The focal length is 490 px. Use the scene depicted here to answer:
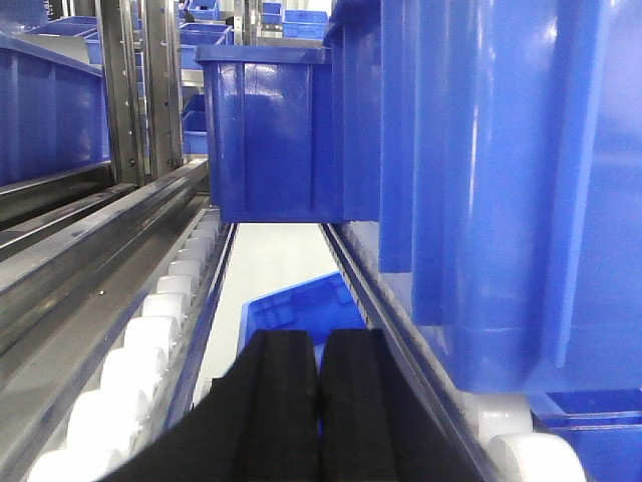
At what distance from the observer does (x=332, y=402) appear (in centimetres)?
8.3

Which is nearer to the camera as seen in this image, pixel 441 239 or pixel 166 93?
pixel 441 239

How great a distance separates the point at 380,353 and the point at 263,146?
1.468 ft

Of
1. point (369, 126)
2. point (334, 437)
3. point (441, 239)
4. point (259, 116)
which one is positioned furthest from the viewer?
point (259, 116)

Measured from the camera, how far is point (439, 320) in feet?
0.707

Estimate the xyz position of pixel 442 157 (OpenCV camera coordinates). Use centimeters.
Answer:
(5.4, -2.4, 19.6)

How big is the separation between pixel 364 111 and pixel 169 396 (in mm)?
230

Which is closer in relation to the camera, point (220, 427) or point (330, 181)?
point (220, 427)

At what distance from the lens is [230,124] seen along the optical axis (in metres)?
0.521

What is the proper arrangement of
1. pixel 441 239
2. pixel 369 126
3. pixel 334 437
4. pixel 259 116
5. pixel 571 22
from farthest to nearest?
pixel 259 116
pixel 369 126
pixel 441 239
pixel 571 22
pixel 334 437

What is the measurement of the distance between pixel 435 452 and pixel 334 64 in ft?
1.451

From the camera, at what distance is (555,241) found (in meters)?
0.177

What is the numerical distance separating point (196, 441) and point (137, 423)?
17.9 cm

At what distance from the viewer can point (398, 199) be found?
256mm

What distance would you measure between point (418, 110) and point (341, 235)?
0.336 metres

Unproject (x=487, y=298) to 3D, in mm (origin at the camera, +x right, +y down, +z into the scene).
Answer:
(67, 30, 186)

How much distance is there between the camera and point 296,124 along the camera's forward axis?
525 millimetres

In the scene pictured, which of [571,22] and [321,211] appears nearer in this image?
[571,22]

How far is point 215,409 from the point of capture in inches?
3.17

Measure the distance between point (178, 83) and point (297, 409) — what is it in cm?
82.5

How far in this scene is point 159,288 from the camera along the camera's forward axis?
0.371m

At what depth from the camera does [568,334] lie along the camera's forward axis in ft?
0.586

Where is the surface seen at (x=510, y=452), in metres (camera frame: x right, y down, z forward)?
(0.087, 0.100, 0.215)
